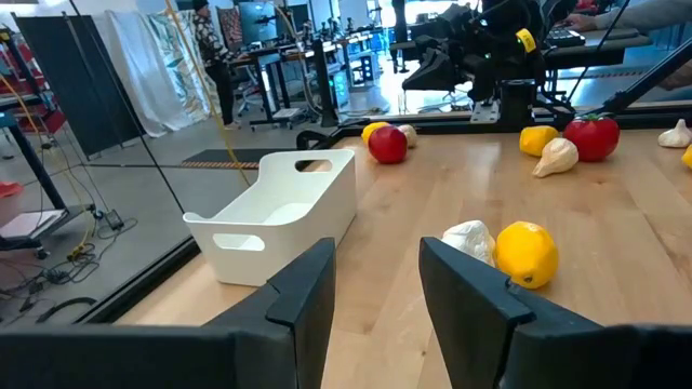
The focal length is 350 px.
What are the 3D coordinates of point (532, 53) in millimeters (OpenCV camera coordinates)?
(311, -245, 589)

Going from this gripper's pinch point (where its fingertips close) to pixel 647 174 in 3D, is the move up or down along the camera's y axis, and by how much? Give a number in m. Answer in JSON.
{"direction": "up", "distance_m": 0.049}

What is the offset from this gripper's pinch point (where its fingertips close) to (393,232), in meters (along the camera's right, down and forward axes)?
(0.042, 0.022, 0.308)

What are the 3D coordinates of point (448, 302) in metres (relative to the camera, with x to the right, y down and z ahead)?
(0.024, 0.025, 0.085)

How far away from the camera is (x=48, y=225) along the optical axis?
93.59 inches

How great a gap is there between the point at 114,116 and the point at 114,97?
0.23m

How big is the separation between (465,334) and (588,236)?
35.4 centimetres

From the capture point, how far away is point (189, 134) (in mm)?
5008

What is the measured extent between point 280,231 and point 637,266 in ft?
1.04

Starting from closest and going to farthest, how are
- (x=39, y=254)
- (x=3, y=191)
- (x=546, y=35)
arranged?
(x=546, y=35)
(x=39, y=254)
(x=3, y=191)

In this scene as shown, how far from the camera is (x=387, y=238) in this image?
410 mm

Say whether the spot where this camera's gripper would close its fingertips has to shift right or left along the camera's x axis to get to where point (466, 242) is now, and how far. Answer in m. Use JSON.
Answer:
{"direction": "right", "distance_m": 0.091}

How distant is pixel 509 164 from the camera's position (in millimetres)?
538

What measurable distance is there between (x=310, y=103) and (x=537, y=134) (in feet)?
14.50

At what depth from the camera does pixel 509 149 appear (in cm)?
59.2

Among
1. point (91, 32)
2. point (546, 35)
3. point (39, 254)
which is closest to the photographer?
point (546, 35)

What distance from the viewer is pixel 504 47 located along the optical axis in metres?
0.56

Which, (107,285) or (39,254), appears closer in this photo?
(107,285)

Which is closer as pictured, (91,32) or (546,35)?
(546,35)

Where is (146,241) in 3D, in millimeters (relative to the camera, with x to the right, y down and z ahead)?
(-1347, 290, 2317)

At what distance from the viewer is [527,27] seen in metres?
0.56

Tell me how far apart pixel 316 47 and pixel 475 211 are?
410.3cm

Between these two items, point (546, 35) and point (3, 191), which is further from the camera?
point (3, 191)

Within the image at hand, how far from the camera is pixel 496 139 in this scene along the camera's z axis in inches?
25.33

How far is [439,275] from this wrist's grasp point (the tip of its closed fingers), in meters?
0.02

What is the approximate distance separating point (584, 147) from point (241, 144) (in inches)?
156.77

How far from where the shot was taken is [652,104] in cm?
64.0
